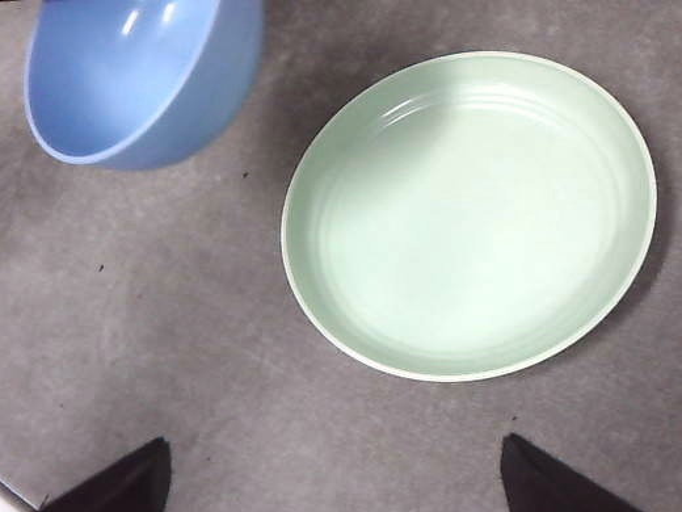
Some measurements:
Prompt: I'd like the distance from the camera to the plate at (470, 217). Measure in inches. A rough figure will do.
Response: 13 in.

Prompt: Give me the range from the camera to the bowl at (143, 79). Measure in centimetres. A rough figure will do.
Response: 33 cm.

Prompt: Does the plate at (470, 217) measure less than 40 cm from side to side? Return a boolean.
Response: True

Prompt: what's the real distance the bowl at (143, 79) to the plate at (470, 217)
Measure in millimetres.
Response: 200 mm.

